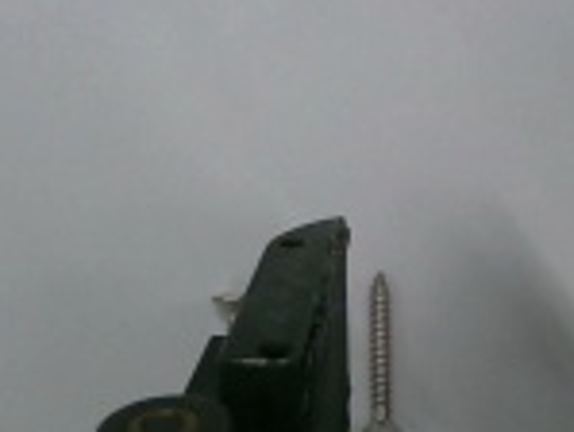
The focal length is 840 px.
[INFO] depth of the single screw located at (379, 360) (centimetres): 12
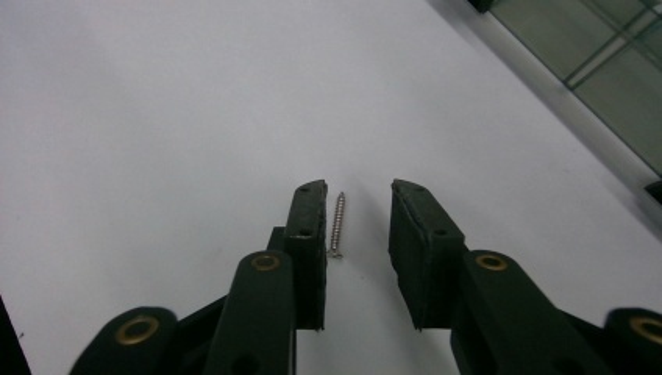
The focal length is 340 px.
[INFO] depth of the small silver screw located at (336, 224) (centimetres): 12
